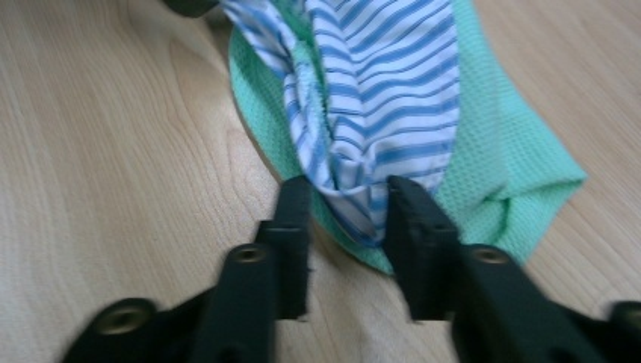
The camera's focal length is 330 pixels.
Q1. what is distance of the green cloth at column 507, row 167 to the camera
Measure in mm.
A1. 141 mm

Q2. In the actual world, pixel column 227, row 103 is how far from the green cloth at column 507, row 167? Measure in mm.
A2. 125 mm

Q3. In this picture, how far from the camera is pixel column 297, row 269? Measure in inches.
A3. 2.9 in

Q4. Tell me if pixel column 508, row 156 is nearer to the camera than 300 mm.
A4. yes

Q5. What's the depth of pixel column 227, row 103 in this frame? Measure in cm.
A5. 14.5 cm

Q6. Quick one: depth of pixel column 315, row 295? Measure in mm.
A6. 120 mm

